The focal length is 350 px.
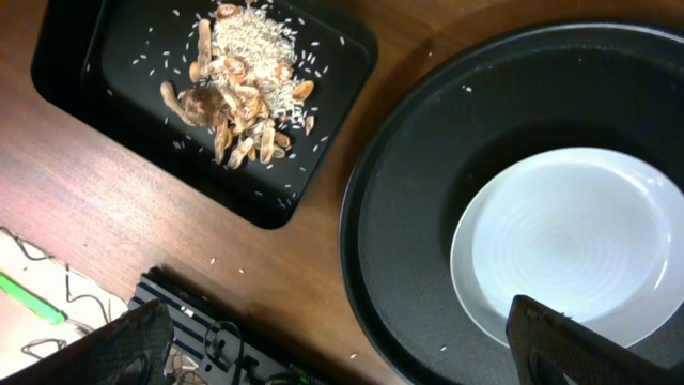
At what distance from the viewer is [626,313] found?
0.306 m

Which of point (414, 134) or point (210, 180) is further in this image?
point (210, 180)

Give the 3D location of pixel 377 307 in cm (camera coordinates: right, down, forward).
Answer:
(3.5, 11.3, 34.3)

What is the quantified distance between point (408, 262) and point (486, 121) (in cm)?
14.4

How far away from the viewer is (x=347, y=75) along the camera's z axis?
30.2 centimetres

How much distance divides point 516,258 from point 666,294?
0.422 feet

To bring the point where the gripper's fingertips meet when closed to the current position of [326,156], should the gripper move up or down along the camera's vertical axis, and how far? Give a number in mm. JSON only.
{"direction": "up", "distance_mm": 68}

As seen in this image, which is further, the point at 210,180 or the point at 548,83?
the point at 210,180

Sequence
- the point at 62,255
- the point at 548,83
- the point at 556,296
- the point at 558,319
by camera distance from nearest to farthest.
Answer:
the point at 558,319, the point at 548,83, the point at 556,296, the point at 62,255

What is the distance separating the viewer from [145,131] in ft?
1.110

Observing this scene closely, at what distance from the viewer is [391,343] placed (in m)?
0.345

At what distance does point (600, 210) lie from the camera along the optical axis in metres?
0.285

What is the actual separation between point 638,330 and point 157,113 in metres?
0.489

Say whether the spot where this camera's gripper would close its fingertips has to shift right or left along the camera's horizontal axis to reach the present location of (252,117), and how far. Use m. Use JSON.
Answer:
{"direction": "left", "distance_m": 0.080}

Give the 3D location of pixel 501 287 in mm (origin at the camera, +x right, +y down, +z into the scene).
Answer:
(144, 85, 313)

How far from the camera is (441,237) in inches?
12.52

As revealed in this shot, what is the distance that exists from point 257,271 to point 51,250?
24.9cm

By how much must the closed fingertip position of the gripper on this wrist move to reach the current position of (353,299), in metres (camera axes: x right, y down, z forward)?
(0.011, 0.067, 0.232)

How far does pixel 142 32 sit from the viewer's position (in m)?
0.323

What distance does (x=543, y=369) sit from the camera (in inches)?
3.23

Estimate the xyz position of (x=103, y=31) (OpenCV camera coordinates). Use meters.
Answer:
(-0.230, -0.155, 0.330)

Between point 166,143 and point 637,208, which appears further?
point 166,143

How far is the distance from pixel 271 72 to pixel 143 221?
21.3 cm

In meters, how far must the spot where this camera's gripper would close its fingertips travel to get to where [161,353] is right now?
0.047

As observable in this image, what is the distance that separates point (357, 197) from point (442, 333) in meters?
0.159

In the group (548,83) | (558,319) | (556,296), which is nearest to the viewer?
(558,319)

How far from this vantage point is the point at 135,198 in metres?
0.364
